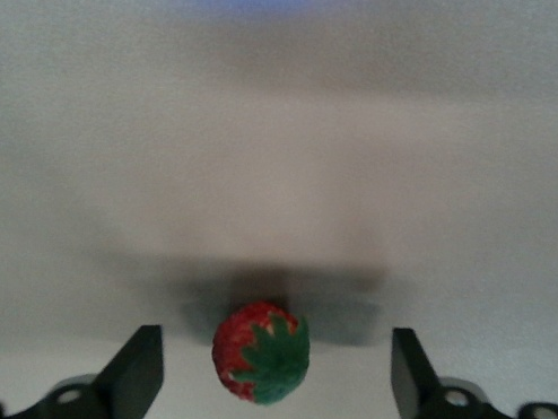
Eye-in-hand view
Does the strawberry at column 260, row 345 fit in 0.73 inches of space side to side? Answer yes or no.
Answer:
No.
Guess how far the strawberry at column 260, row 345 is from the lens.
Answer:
The camera is 137 millimetres from the strawberry at column 260, row 345.
